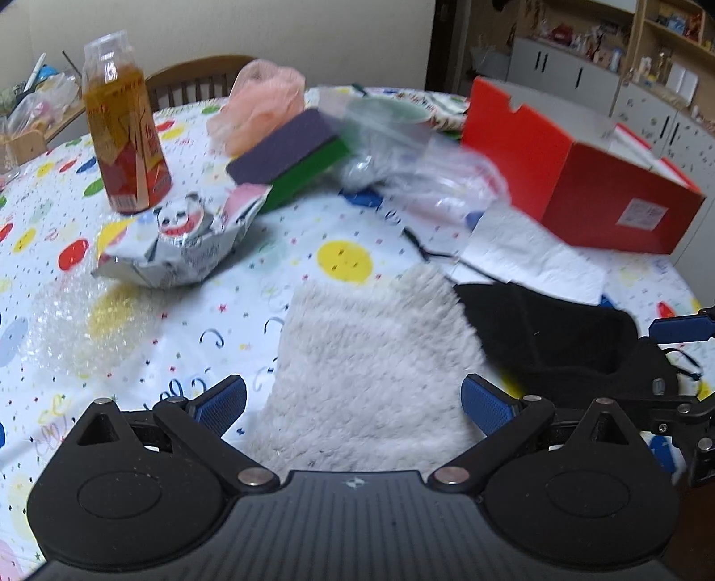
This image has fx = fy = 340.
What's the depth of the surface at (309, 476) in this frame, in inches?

2.3in

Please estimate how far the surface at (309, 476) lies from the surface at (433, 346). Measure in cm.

12.3cm

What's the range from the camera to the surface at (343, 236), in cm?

25.5cm

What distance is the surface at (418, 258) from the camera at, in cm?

24.4cm

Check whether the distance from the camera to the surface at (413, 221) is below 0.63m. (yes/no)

Yes

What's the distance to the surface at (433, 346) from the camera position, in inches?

6.7in

